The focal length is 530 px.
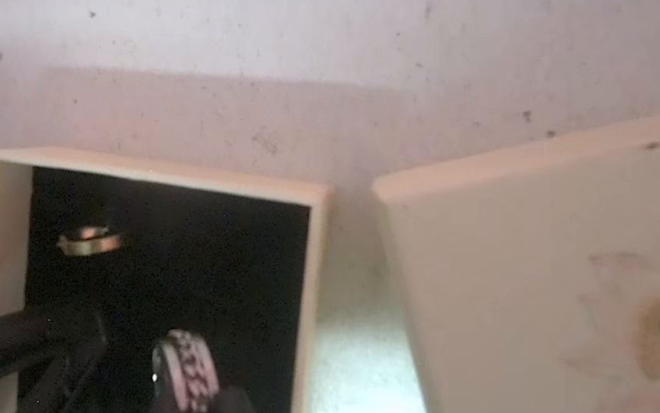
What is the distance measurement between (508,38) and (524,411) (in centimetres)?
7.8

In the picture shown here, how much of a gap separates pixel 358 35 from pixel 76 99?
0.087m

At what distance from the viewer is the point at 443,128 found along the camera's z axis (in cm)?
14.3

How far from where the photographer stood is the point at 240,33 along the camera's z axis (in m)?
0.143

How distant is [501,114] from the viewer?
14.2cm

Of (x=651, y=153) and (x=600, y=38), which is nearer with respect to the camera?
(x=651, y=153)

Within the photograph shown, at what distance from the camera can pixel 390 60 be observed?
0.142 meters

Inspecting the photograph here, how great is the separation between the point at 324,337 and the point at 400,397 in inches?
0.90

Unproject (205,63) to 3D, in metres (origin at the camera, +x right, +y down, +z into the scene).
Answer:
(-0.036, -0.038, 0.145)

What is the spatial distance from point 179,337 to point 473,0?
104 millimetres

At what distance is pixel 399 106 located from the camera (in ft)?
0.470

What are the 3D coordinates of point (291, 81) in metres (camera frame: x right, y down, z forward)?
(-0.011, -0.032, 0.144)

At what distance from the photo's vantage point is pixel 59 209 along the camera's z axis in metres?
0.142

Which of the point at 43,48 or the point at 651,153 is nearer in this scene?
the point at 651,153

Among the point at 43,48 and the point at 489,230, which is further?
the point at 43,48

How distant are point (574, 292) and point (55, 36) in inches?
5.77

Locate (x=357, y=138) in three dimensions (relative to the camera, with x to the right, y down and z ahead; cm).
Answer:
(0.6, -1.8, 14.5)

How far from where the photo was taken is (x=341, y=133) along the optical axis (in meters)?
0.145

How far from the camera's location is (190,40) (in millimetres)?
145

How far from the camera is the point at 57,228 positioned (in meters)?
0.143

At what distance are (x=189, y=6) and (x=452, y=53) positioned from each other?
0.072 m
